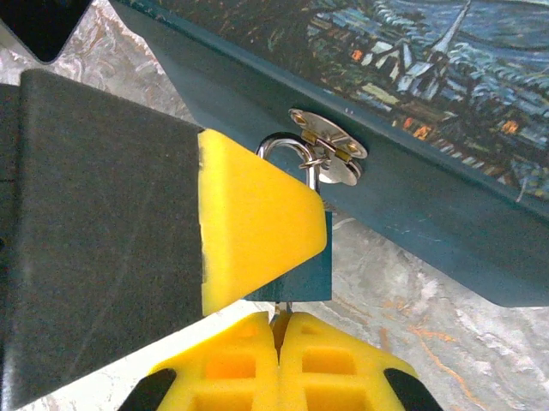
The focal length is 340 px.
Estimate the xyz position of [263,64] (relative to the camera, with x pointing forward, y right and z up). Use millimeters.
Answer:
(88, -3, 37)

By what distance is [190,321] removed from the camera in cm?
6.0

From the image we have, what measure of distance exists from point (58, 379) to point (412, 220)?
0.338ft

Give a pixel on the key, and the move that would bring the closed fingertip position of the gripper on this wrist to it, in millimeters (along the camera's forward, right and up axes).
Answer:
[282, 306], offset (-4, 1, 8)

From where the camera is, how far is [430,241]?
119 millimetres

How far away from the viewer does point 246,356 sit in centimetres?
7.1

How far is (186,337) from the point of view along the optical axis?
0.16 meters

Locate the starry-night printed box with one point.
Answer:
(412,60)

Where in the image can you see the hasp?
(330, 156)

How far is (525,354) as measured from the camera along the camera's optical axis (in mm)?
135

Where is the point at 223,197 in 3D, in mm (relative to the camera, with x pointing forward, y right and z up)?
(66, -10, 2)

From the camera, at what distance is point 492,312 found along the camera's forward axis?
140 mm

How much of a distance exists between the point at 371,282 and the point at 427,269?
2.5 centimetres

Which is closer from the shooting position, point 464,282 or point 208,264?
point 208,264

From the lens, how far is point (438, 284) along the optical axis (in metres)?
0.15

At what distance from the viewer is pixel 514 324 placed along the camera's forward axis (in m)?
0.14

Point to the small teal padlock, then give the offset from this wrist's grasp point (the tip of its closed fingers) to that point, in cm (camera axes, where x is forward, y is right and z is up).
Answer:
(309, 272), offset (-0.3, 0.8, 1.7)

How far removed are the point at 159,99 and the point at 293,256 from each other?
0.15m

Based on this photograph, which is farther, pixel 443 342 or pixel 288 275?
pixel 443 342

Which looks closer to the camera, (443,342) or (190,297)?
(190,297)
